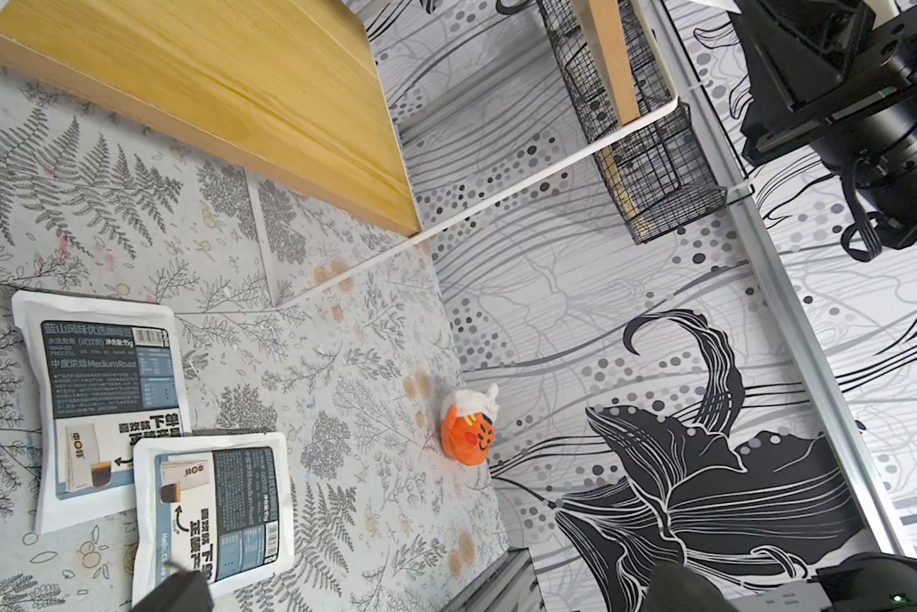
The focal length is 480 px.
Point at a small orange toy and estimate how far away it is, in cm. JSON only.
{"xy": [466, 408], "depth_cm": 62.3}
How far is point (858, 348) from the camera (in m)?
0.592
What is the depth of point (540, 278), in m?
0.798
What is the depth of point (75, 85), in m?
0.173
